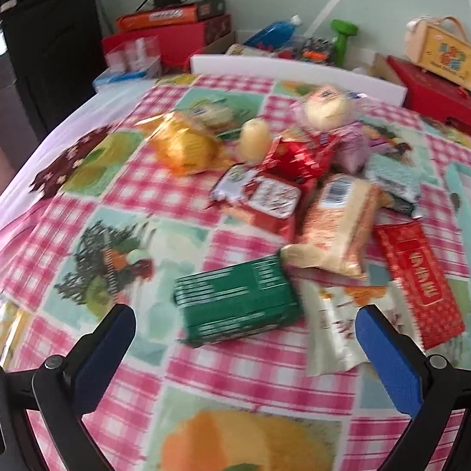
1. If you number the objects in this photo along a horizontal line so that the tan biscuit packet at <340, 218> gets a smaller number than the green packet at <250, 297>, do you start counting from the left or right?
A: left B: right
B
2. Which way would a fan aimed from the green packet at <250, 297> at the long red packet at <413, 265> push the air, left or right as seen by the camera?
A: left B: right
B
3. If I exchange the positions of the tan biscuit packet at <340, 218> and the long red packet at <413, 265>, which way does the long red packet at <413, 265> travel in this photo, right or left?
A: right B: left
B
